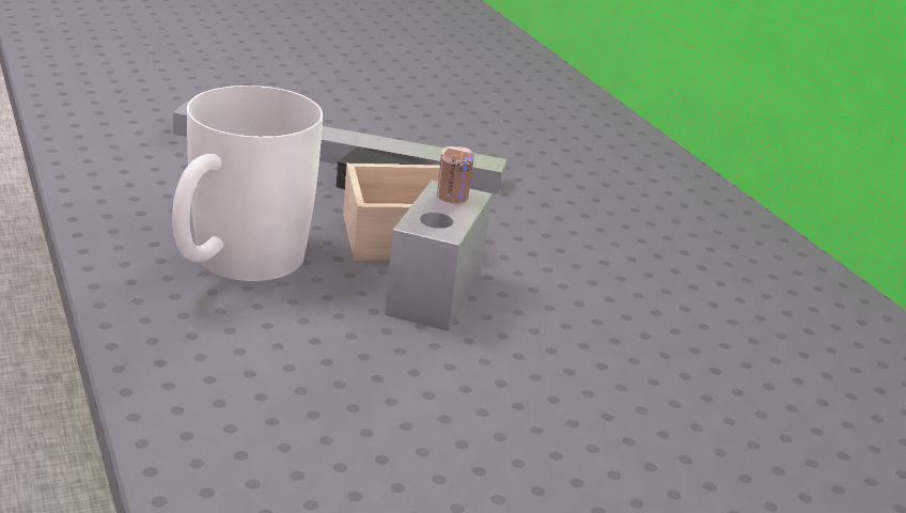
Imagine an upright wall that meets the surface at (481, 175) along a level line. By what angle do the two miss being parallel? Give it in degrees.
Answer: Approximately 0°.
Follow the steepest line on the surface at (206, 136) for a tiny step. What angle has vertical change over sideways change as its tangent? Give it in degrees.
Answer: Approximately 90°.
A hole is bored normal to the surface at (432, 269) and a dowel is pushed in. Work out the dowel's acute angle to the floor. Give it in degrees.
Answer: Approximately 0°.
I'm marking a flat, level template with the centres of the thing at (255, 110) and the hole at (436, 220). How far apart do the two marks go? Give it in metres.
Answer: Approximately 0.13 m.
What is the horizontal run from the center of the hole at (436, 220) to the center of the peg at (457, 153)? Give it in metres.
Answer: Approximately 0.04 m.
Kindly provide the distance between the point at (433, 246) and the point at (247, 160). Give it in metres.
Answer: Approximately 0.12 m.
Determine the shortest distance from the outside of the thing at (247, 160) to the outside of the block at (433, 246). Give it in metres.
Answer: Approximately 0.07 m.
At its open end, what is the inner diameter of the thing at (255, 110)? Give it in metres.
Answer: Approximately 0.08 m.
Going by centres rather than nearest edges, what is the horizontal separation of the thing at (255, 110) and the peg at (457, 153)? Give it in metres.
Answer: Approximately 0.13 m.
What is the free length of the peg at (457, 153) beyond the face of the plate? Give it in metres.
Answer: Approximately 0.03 m.
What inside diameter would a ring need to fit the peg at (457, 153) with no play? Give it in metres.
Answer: Approximately 0.02 m.
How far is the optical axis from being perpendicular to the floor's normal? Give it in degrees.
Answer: Approximately 29°.
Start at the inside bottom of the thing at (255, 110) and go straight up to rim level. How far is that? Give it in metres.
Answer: Approximately 0.10 m.
